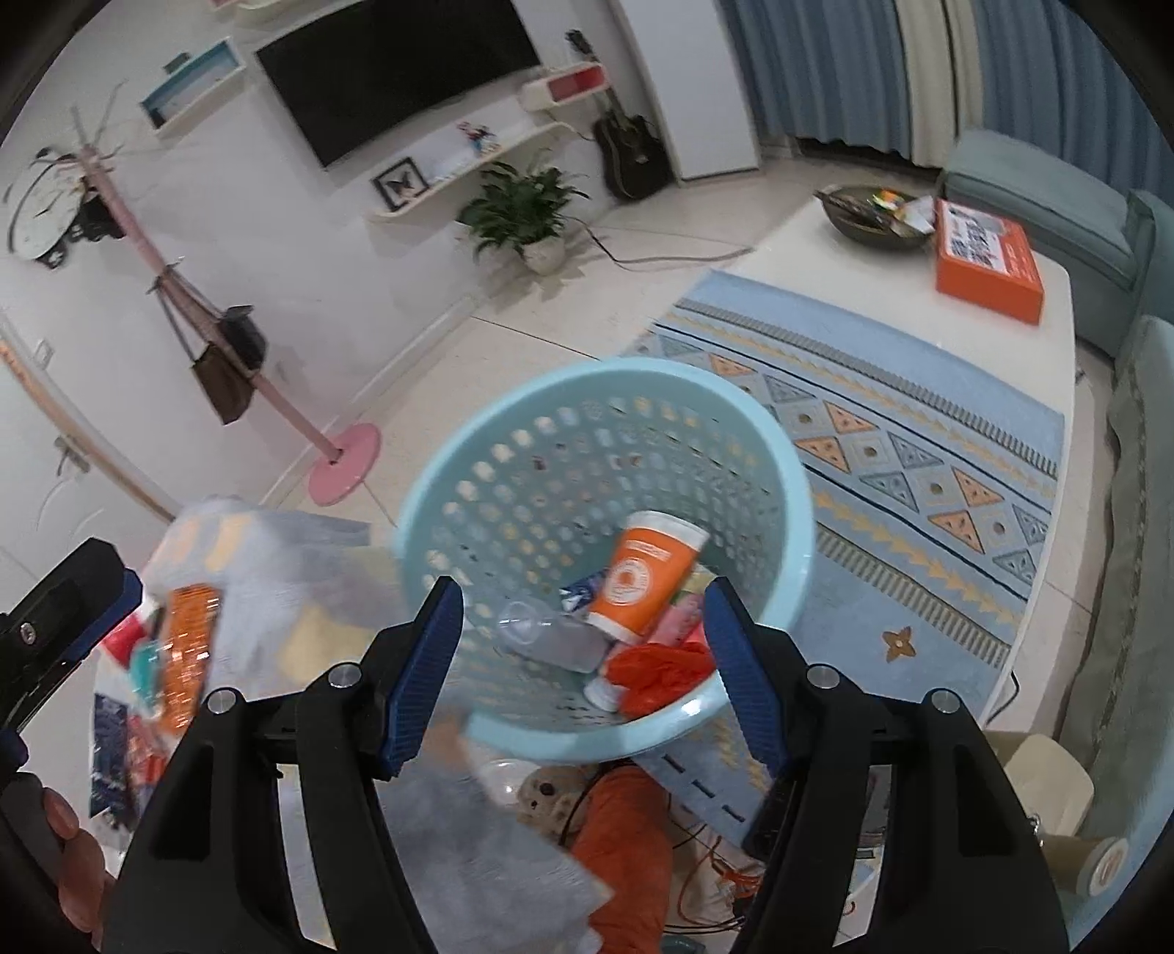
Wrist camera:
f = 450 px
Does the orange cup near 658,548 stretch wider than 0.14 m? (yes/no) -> no
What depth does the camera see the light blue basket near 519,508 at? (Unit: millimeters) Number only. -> 387
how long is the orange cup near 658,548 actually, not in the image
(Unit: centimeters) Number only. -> 11.6
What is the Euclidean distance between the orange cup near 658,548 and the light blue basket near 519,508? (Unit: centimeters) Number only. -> 12.4
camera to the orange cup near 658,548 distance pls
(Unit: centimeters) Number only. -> 38.0
